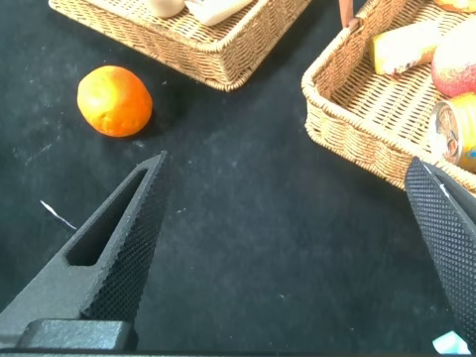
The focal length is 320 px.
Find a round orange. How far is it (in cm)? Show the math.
Pixel: (115, 99)
Edge pixels: (87, 121), (142, 82)
Size in the image = √((142 − 87)² + (121 − 82)²) = 67 px
Actual size ≈ 7.0 cm
Depth = focal length × actual size / size in the image = 320 × 7.0 / 67 = 33.4 cm
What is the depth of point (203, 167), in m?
0.34
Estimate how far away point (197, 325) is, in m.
0.28
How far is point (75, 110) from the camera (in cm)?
41.1
